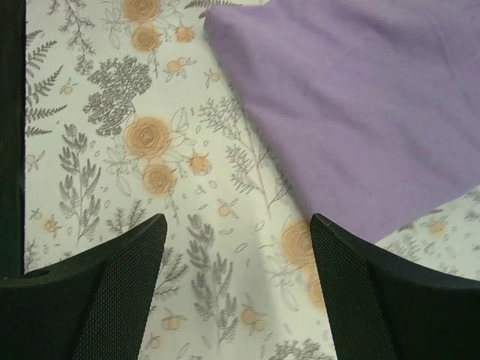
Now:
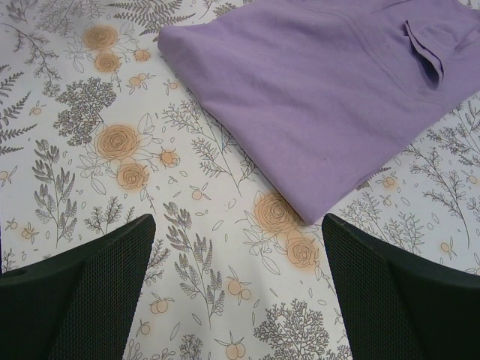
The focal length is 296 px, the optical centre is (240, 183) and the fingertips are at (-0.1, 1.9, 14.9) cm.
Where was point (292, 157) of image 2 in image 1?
[333, 185]
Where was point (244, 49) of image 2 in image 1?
[301, 43]
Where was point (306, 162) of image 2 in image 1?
[348, 193]
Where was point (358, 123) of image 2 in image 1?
[417, 155]
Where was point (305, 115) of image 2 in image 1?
[358, 137]
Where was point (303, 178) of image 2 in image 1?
[341, 212]
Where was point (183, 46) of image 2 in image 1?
[232, 35]
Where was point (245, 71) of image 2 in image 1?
[299, 76]
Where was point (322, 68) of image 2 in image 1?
[389, 80]
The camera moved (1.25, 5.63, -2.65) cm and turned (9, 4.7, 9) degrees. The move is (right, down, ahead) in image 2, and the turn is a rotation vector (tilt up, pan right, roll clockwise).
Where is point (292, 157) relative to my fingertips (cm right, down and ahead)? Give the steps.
Same point in image 1: (333, 185)
Lens distortion: small
With the camera's turn undone = (333, 185) rotated by (-9, -4.7, -9) degrees = (311, 219)
Parallax in y = 219 - 157 = 62 px
Pixels from centre = 219 - 183 = 36 px
Depth = (focal length * move down - pixels from centre * move ahead) / parallax = (296 * 5.63 - 36 * (-2.65)) / 62 = (1666.48 - (-95.4)) / 62 = 1761.88 / 62 = 28.4 cm
Right of the camera = (x - centre x) * depth / focal length = (292 - 240) * 28.4 / 296 = 5.0 cm
Down from the camera = (y - centre y) * depth / focal length = (157 - 183) * 28.4 / 296 = -2.5 cm
Offset = (right, down, depth) - fingertips = (5.0, -2.5, 28.4) - (-0.1, 1.9, 14.9) = (5.1, -4.4, 13.5) cm
Between the fingers? no
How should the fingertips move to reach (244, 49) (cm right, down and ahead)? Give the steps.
Same point in image 1: (301, 43)
Lens distortion: small
With the camera's turn undone = (301, 43) rotated by (-9, -4.7, -9) degrees = (256, 92)
Parallax in y = 92 - 49 = 43 px
Pixels from centre = 92 - 183 = -91 px
Depth = (focal length * move down - pixels from centre * move ahead) / parallax = (296 * 5.63 - (-91) * (-2.65)) / 43 = (1666.48 - 241.15) / 43 = 1425.33 / 43 = 33.1 cm
Right of the camera = (x - centre x) * depth / focal length = (244 - 240) * 33.1 / 296 = 0.4 cm
Down from the camera = (y - centre y) * depth / focal length = (49 - 183) * 33.1 / 296 = -15.0 cm
Offset = (right, down, depth) - fingertips = (0.4, -15.0, 33.1) - (-0.1, 1.9, 14.9) = (0.5, -16.9, 18.2) cm
Between the fingers? no
